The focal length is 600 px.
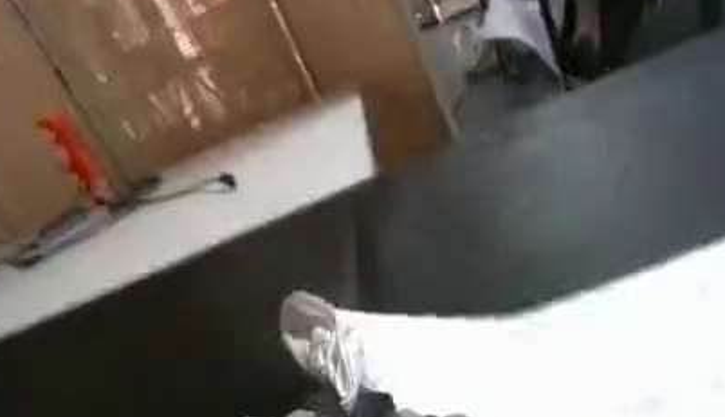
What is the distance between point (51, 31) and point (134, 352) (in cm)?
105.6

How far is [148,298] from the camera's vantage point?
2.049 ft

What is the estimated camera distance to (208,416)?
1.259 ft

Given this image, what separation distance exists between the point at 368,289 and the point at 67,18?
3.824ft

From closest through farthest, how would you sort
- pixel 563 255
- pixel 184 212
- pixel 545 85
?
pixel 563 255, pixel 184 212, pixel 545 85

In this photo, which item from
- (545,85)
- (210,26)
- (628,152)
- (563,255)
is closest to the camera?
(563,255)

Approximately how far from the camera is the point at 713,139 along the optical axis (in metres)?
0.431

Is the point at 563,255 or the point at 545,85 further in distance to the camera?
the point at 545,85

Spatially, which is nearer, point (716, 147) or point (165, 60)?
point (716, 147)

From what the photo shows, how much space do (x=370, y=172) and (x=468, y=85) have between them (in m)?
3.389

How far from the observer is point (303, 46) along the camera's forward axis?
1.286 meters

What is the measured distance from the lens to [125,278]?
2.495 feet

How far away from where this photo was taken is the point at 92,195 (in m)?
1.275

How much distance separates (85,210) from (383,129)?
0.685 meters

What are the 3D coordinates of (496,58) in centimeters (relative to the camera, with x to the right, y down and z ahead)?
(85.9, -95.9, 401.5)

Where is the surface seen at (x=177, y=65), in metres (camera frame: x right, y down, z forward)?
(-0.412, -0.315, 1.320)

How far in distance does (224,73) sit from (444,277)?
103.0 cm

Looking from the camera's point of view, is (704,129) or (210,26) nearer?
(704,129)

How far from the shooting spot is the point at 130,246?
88.3cm

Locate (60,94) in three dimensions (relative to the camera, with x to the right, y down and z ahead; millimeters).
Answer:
(-702, -264, 1352)

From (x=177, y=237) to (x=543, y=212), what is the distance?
0.536 meters

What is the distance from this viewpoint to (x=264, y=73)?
1315 mm

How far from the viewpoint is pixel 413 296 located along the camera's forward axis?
0.415 metres
